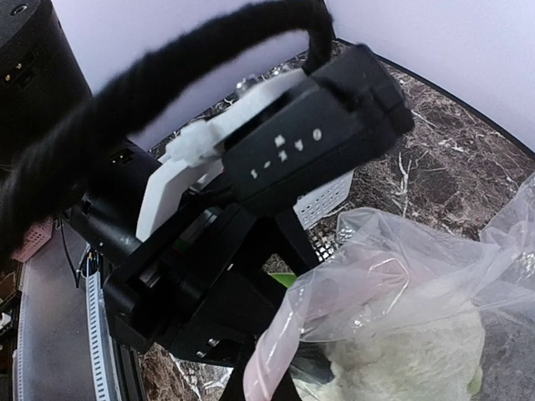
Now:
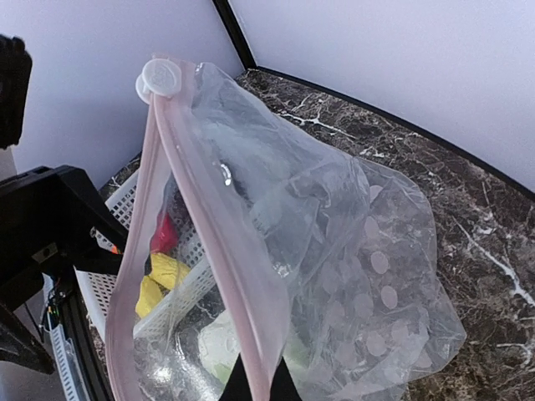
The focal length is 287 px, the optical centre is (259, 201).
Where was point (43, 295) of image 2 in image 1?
[86, 240]
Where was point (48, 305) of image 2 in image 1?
[89, 251]
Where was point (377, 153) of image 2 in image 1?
[456, 146]
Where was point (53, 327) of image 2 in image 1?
[90, 274]
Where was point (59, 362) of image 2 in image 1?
[90, 309]
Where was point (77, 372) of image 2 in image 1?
[106, 322]
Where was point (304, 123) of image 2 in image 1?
hidden
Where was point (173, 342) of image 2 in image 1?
hidden
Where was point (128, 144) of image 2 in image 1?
[194, 101]
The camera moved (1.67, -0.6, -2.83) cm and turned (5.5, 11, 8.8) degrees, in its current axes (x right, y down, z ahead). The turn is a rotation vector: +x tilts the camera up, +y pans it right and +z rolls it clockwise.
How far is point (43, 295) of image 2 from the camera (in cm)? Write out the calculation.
Match in image 1: (86, 240)
Lens distortion: too large to triangulate
Depth by eye ~ 55.3 cm
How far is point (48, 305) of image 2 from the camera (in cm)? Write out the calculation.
Match in image 1: (89, 251)
Lens distortion: too large to triangulate
Depth by eye ~ 52.7 cm
